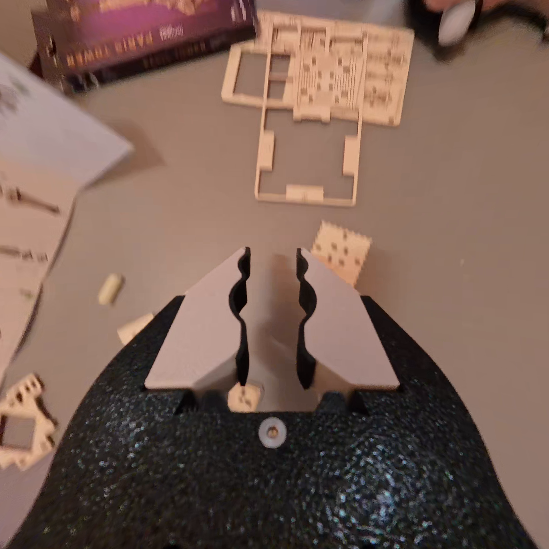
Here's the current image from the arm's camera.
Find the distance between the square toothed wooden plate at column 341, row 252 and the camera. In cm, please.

20.4cm.

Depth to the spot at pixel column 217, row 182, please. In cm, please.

About 21.4cm from the camera.

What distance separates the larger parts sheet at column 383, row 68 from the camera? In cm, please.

21.2cm.

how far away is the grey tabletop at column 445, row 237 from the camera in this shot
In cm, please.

About 20.2cm.

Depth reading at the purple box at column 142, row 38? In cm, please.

Around 20.6cm.

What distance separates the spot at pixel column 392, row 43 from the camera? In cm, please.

21.4cm or so.

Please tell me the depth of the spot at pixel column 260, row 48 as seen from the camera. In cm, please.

About 21.7cm.

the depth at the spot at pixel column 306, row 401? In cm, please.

19.8cm or so.

